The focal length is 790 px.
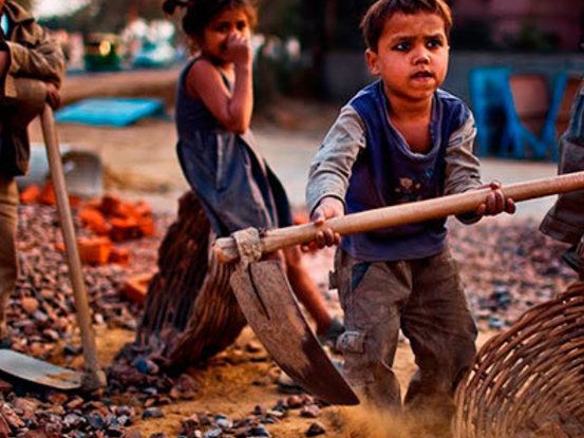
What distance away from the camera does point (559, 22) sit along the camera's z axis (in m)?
15.3

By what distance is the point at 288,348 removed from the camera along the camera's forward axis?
2274mm

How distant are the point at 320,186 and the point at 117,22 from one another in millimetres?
40249

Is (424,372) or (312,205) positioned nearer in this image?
(312,205)

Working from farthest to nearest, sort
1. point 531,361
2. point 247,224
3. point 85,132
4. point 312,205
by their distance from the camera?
point 85,132
point 247,224
point 531,361
point 312,205

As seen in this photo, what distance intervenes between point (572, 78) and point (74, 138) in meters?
7.09

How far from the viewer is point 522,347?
2833mm

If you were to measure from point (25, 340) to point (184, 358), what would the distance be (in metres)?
0.88

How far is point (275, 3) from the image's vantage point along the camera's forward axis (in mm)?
15907

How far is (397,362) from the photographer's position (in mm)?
3693

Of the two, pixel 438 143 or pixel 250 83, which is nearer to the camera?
pixel 438 143

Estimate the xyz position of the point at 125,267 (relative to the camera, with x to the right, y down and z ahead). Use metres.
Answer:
(-1.11, 0.32, 5.28)

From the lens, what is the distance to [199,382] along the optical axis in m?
3.54

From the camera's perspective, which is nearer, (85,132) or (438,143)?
(438,143)

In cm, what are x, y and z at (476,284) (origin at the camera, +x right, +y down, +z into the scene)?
(119, 42, 512)

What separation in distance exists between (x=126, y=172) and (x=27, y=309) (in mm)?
4979

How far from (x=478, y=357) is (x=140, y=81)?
19.6 metres

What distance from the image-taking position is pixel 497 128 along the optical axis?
11456 mm

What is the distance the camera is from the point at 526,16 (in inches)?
588

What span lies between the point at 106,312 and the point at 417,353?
2.11 metres

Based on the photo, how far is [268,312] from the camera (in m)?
2.27

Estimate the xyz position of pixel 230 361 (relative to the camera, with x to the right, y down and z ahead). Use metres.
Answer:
(-0.29, 0.68, 3.80)

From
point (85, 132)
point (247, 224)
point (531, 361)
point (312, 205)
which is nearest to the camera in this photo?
point (312, 205)
